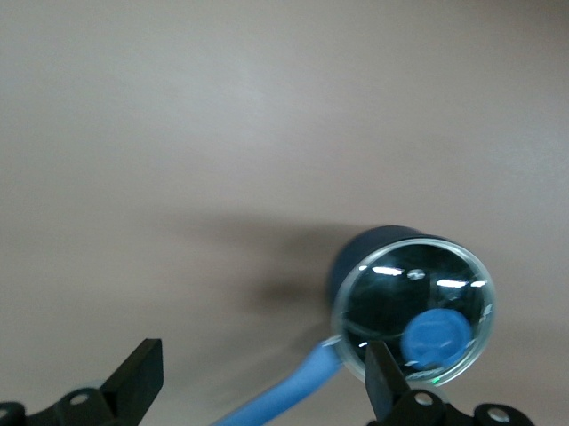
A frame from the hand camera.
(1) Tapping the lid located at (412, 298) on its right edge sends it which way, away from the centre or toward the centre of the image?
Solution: toward the centre
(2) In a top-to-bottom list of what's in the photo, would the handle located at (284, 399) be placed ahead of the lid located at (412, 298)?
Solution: no
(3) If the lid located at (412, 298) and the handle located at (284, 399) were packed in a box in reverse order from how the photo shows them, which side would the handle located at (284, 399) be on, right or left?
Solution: right
